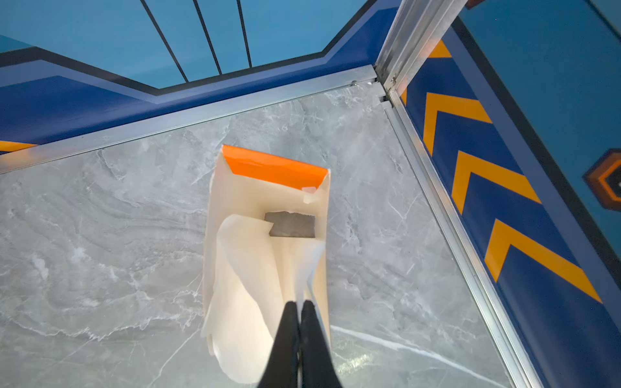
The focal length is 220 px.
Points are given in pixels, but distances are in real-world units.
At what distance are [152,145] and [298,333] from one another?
247 millimetres

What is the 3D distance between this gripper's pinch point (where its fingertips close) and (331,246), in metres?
0.13

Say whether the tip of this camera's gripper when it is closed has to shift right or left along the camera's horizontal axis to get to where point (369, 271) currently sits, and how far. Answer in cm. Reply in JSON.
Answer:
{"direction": "right", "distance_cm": 6.7}

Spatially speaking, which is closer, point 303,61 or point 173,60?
point 173,60

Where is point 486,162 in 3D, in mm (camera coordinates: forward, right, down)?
(239, 202, -25)

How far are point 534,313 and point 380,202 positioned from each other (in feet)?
0.65

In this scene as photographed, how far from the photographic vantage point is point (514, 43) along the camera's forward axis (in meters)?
0.19

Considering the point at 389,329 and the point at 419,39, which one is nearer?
the point at 389,329

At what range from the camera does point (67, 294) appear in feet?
0.64

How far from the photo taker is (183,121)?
25.3cm

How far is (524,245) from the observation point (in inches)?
8.84

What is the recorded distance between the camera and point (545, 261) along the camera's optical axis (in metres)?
0.21

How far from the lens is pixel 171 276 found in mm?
203

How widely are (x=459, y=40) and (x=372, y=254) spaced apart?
23.2 centimetres

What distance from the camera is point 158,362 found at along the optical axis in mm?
185

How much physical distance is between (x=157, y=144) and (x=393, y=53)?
1.005 feet

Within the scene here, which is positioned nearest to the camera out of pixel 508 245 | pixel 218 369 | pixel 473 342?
pixel 218 369

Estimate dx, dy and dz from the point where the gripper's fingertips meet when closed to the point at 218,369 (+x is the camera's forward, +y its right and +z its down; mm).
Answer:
(92, -71, 96)

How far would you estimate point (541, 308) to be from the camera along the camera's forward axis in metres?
0.23

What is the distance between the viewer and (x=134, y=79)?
222 mm

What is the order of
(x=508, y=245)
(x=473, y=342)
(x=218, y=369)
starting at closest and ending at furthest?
(x=218, y=369), (x=473, y=342), (x=508, y=245)

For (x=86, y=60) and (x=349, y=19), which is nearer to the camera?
(x=86, y=60)

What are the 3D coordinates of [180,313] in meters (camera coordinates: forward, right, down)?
(0.196, -0.110, 0.106)

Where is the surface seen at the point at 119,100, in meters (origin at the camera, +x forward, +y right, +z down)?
(0.237, -0.199, -0.089)

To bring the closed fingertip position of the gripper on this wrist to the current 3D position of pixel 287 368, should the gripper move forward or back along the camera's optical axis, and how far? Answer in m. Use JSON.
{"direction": "back", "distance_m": 0.036}

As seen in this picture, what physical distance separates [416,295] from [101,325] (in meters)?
0.29

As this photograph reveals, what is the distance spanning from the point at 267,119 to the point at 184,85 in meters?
0.10
